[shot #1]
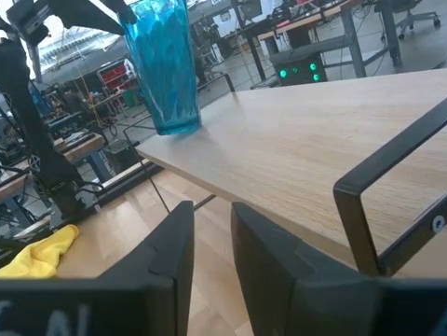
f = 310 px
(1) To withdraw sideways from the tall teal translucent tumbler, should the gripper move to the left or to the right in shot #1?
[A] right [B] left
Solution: A
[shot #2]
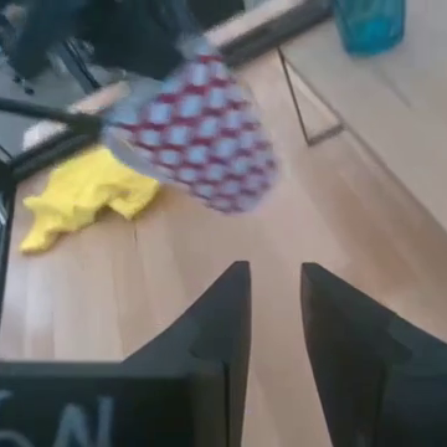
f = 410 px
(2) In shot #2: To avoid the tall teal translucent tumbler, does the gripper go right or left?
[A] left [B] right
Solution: A
